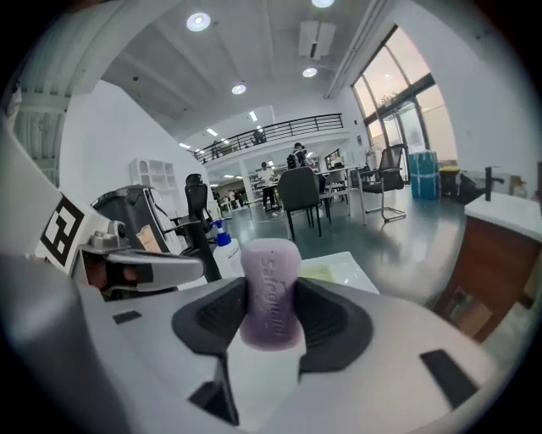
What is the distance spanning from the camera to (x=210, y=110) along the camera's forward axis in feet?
13.91

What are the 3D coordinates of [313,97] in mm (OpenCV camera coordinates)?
(1730, -4824, 4087)

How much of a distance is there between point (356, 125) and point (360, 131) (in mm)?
321

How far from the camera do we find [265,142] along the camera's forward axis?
15.629 ft

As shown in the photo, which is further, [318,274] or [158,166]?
[158,166]

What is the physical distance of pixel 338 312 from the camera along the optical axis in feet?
0.17

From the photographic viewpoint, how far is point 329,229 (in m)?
1.51

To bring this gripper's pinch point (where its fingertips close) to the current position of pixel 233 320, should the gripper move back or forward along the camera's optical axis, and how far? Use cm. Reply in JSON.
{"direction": "back", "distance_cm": 3.0}

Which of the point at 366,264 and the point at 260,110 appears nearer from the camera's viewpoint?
the point at 366,264

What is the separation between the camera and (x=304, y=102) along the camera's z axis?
4235 mm

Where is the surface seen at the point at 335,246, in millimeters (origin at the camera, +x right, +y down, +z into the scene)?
(611, 308, 1136)

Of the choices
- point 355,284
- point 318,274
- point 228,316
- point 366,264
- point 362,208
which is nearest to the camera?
point 228,316

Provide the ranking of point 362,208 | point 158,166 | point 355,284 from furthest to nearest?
1. point 158,166
2. point 362,208
3. point 355,284

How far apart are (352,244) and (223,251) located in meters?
1.21

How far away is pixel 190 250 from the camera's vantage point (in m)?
0.25

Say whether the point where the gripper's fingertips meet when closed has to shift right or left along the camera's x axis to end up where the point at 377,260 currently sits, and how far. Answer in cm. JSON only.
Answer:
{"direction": "right", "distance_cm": 79.9}

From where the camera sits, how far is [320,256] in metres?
1.06

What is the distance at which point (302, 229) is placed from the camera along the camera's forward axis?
173.2cm

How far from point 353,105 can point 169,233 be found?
242.31 inches

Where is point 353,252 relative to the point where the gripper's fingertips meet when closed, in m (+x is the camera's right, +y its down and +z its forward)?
(0.705, 0.273, 0.860)

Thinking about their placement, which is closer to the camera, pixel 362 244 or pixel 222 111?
pixel 362 244

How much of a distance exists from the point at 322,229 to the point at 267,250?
1.63 meters

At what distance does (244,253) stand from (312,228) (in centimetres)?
167.5

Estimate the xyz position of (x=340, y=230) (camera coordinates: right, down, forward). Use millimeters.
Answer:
(818, 190, 1412)

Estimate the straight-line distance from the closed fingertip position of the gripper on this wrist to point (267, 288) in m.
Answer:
0.02

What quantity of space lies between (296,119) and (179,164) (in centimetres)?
464.8

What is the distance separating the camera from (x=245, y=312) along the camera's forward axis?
0.299 feet
